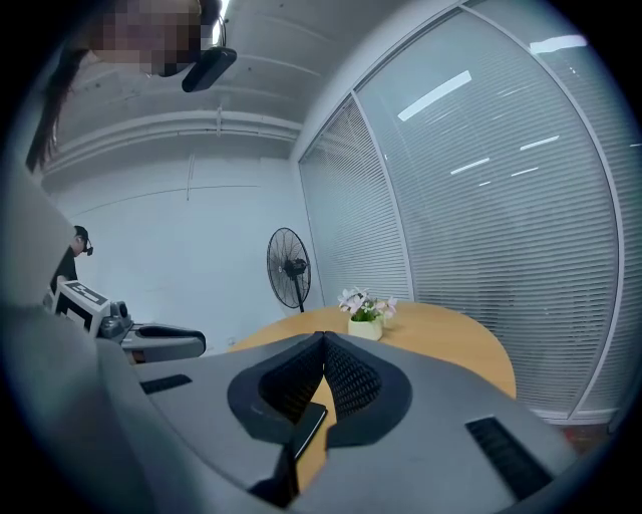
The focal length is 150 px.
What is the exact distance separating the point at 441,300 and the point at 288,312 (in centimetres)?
158.6

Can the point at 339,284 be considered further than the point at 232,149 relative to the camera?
No

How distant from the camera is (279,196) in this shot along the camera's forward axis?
74.13 inches

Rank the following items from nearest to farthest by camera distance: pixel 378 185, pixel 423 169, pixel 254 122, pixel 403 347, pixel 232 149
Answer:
pixel 403 347, pixel 423 169, pixel 378 185, pixel 254 122, pixel 232 149

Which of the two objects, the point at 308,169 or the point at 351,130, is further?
the point at 308,169

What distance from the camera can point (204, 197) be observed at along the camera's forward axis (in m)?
1.426

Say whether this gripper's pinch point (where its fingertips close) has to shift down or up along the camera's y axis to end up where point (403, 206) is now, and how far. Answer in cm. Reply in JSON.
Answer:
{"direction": "up", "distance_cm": 35.8}

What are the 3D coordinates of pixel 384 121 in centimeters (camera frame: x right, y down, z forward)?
(40.5, -90.4, 76.9)

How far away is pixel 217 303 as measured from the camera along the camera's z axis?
4.599 feet

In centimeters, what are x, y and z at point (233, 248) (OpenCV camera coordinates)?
(-101.9, -9.9, 155.1)

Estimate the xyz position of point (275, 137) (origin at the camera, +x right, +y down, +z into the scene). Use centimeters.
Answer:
(-64.0, -158.7, 163.7)

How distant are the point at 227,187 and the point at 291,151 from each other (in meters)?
1.056

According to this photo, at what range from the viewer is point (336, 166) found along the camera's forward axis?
1.245 metres

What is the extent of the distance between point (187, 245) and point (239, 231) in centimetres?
60.6

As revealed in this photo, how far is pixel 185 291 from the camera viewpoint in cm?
124.6

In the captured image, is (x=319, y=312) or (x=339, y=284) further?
(x=339, y=284)

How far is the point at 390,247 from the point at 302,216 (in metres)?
1.241

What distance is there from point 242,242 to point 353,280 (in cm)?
128.9

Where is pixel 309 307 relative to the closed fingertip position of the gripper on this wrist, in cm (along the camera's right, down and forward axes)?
(-16.5, 54.7, 163.7)

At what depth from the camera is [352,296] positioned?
21.73 inches

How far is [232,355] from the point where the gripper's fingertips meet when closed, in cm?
5.9

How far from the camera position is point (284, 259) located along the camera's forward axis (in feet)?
4.780

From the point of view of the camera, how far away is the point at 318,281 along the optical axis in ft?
5.918

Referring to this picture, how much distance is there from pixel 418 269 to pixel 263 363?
0.939 metres

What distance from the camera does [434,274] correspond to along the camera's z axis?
2.355ft

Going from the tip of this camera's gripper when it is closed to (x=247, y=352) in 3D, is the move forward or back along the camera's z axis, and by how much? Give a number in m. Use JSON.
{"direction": "back", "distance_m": 0.038}

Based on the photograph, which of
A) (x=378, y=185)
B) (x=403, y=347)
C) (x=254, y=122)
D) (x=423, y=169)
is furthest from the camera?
(x=254, y=122)
